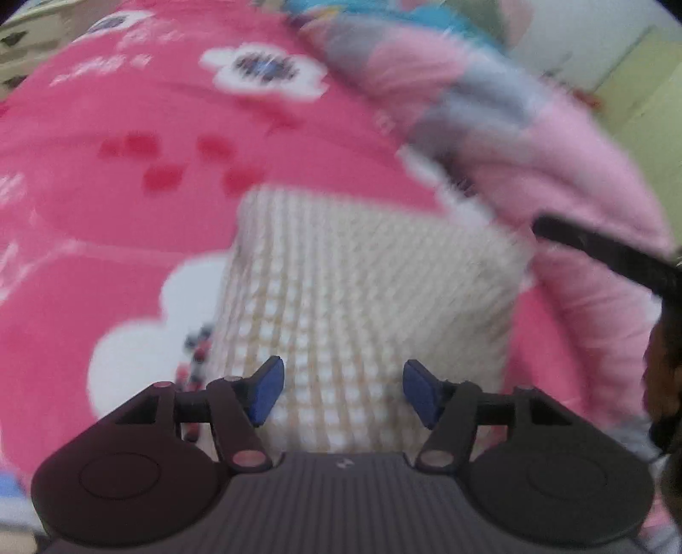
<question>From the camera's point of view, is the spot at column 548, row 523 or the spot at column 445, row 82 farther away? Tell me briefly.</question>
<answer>Farther: the spot at column 445, row 82</answer>
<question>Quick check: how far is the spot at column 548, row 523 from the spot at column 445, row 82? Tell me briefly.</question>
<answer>~560 millimetres</answer>
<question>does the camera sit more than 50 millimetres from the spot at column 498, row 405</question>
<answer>yep</answer>
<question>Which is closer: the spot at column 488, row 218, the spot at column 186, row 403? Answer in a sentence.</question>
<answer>The spot at column 186, row 403 is closest.</answer>
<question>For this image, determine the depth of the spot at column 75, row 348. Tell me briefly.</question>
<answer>Approximately 178 millimetres.</answer>
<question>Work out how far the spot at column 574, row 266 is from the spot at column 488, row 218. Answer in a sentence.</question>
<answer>I'd say 156 millimetres.</answer>
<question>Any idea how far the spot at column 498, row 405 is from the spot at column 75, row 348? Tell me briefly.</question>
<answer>269 millimetres</answer>
